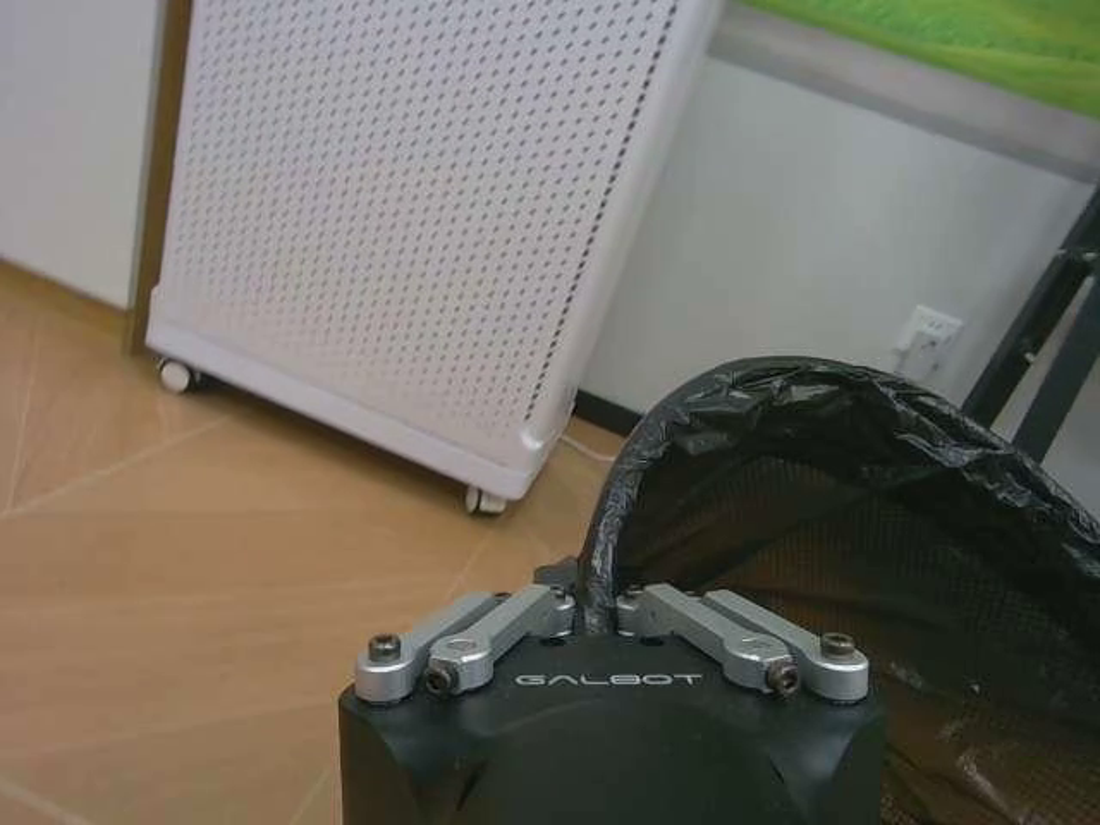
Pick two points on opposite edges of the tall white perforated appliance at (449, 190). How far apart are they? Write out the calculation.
Physical size ~ 56.1 cm
Edges: (184, 91), (623, 255)
Size in the image = sqrt((623 - 184)**2 + (255 - 91)**2) = 469 px
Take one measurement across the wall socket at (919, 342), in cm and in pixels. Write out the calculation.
Physical size ~ 8.1 cm
Edges: (901, 333), (945, 355)
Size in the image = sqrt((945 - 901)**2 + (355 - 333)**2) = 49 px
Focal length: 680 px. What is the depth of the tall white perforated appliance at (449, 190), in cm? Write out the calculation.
Distance = focal length * physical size / size in the image = 680 * 56.1 / 469 = 81.3 cm
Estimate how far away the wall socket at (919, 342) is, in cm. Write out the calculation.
Distance = focal length * physical size / size in the image = 680 * 8.1 / 49 = 112.4 cm
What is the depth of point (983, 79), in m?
1.05
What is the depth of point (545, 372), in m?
0.81
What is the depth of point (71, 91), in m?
0.86
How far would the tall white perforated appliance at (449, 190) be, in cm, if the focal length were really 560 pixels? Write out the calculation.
Distance = focal length * physical size / size in the image = 560 * 56.1 / 469 = 67.0 cm
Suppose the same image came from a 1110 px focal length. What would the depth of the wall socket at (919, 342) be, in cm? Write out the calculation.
Distance = focal length * physical size / size in the image = 1110 * 8.1 / 49 = 183.5 cm
